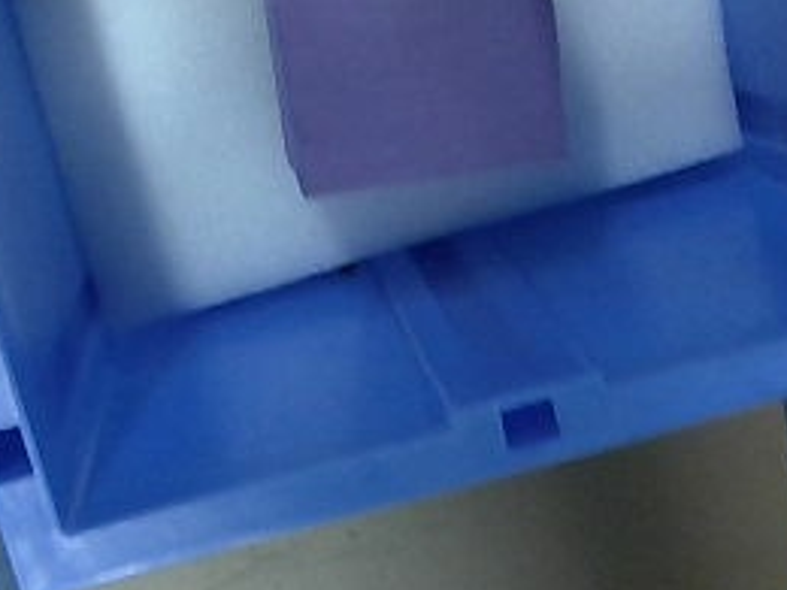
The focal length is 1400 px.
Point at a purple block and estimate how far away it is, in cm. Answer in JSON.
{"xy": [410, 16], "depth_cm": 28.4}
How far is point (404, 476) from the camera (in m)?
0.26
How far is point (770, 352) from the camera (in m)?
0.26
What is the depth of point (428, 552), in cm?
41.0
